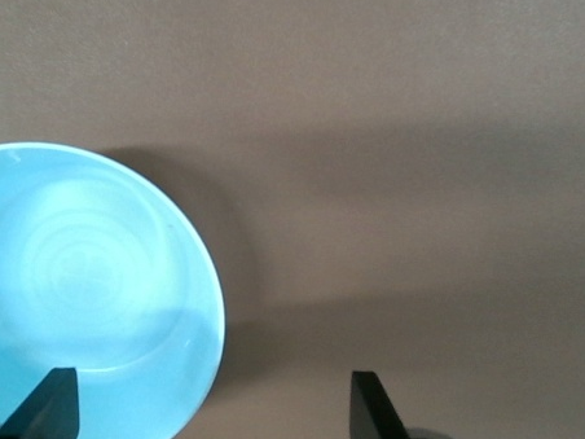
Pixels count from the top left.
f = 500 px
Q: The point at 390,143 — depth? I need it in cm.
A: approximately 20.0 centimetres
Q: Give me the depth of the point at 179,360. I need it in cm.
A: approximately 19.3 centimetres
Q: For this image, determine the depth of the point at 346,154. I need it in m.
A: approximately 0.199 metres
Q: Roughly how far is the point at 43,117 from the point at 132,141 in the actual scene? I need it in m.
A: approximately 0.036 metres
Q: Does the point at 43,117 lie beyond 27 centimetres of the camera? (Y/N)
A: N
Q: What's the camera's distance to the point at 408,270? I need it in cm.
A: approximately 21.2 centimetres
